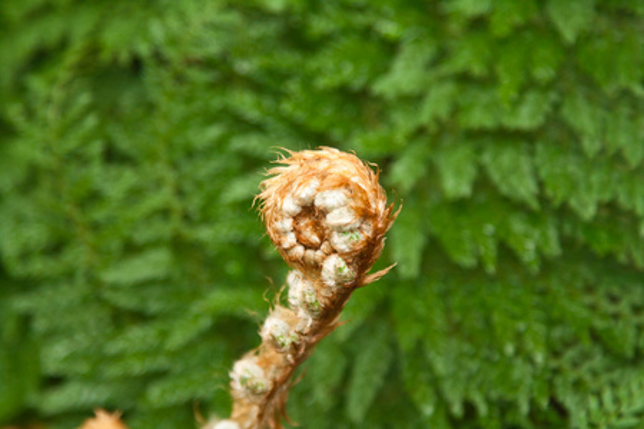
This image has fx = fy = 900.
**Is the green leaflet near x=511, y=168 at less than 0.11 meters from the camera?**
No.

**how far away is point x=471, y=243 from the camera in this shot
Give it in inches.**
9.9 inches.

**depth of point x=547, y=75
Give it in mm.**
244 millimeters.

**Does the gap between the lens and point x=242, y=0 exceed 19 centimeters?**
Yes.

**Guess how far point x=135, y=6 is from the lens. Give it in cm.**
30.4 centimeters.

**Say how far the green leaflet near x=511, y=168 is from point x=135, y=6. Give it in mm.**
141 millimeters.

